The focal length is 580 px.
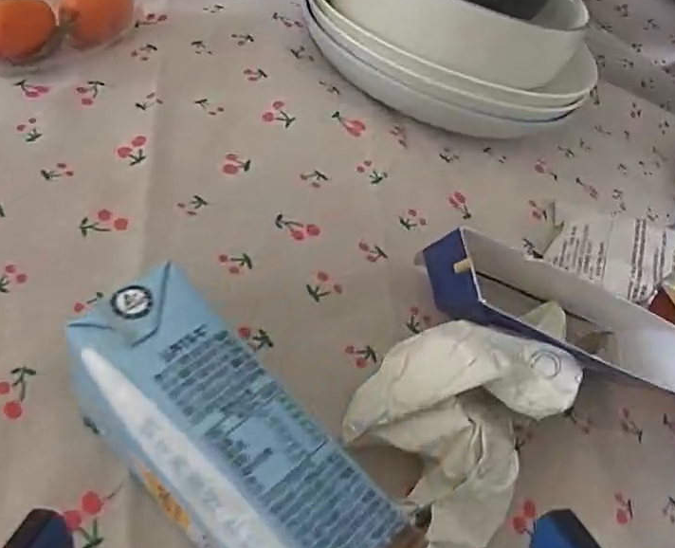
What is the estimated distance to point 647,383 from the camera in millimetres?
173

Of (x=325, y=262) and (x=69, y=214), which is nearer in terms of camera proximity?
(x=69, y=214)

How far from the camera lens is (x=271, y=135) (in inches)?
10.34

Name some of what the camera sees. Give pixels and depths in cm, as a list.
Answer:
- carton [249,464]: 12.3 cm

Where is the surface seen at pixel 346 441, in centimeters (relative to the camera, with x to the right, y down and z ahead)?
(0.3, 5.3, 18.0)

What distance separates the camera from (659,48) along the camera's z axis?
0.429 metres

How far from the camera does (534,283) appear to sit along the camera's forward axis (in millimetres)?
178

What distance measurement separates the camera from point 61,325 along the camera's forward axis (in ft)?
0.581

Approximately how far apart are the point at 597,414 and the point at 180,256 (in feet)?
0.588

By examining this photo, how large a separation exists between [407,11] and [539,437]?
0.645 feet

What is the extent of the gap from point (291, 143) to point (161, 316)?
14.5 centimetres

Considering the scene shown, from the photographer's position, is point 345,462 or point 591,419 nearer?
point 345,462

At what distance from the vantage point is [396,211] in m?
0.260

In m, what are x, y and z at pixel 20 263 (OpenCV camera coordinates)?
(-0.111, -0.007, 0.185)

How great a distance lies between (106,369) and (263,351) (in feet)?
0.254

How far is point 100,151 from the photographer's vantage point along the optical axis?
22.6cm

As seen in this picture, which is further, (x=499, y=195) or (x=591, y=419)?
(x=499, y=195)

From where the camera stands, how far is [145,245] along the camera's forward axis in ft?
0.676
